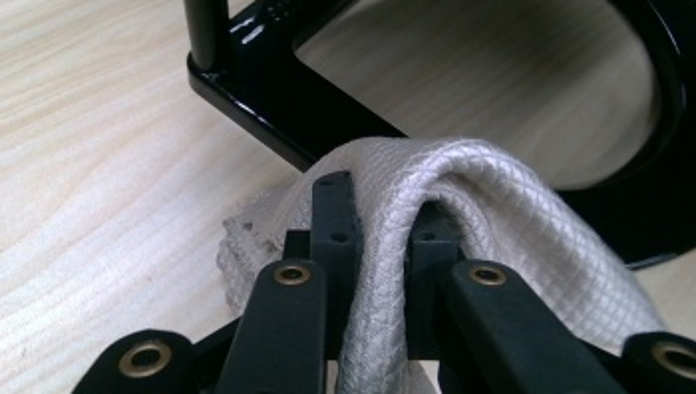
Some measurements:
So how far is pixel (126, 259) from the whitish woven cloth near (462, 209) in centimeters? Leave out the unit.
12.8
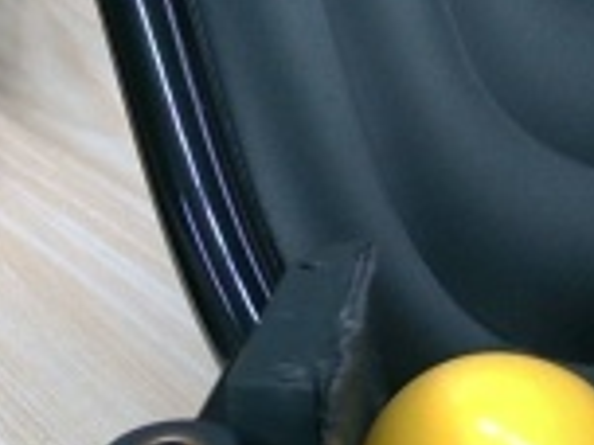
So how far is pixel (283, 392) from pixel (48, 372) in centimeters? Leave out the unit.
20.1
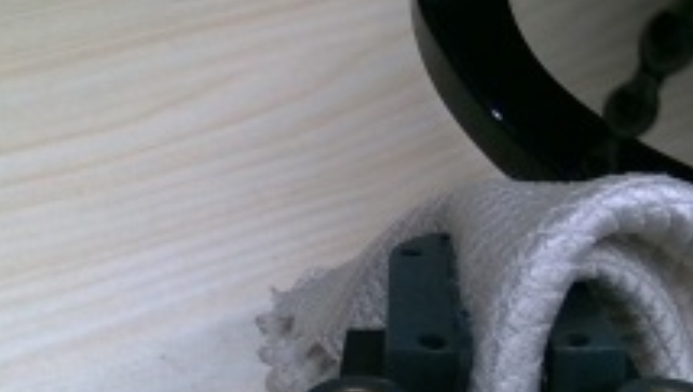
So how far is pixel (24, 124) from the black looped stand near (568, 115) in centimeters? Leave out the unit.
19.7
